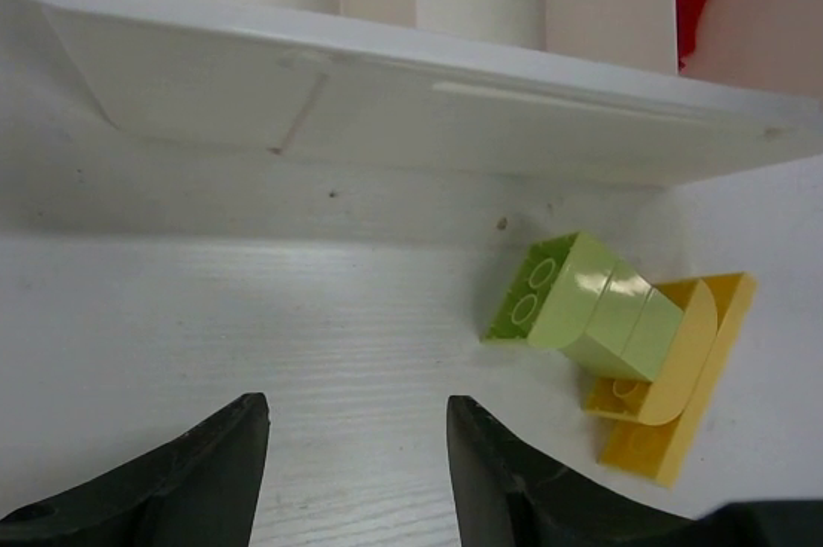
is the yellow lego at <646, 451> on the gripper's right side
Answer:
yes
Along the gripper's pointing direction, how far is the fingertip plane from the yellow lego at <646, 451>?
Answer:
Something like 3 centimetres.
